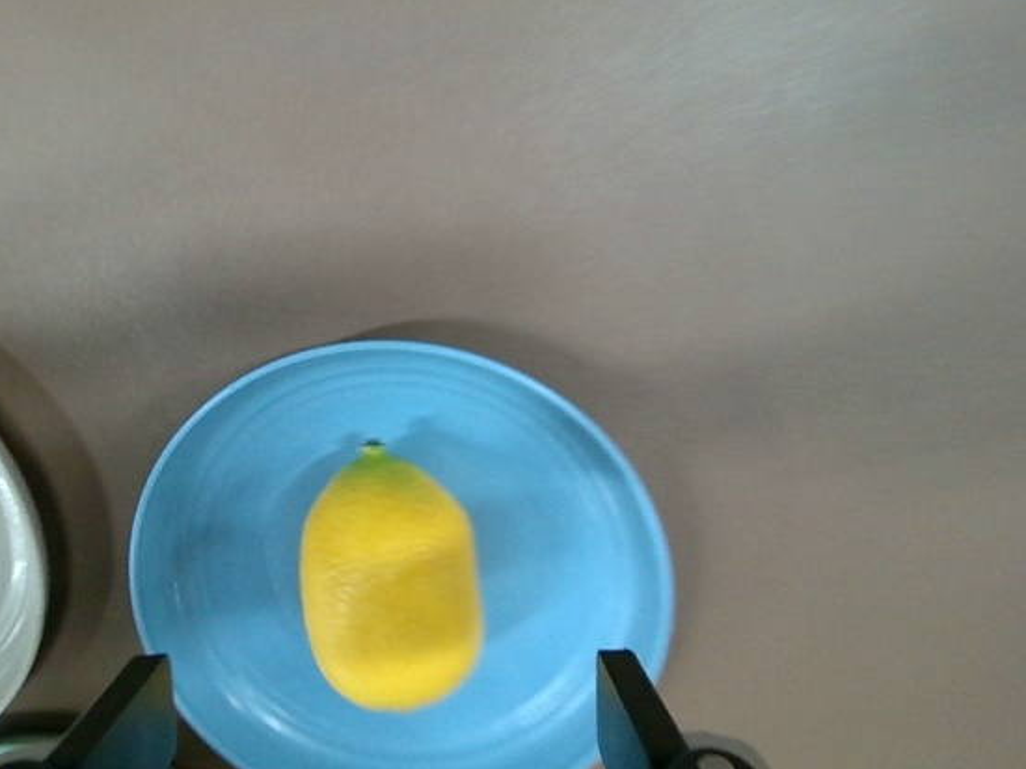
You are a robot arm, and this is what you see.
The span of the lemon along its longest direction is 8.8 cm.
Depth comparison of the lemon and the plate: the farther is the plate.
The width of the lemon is 5.7 cm.
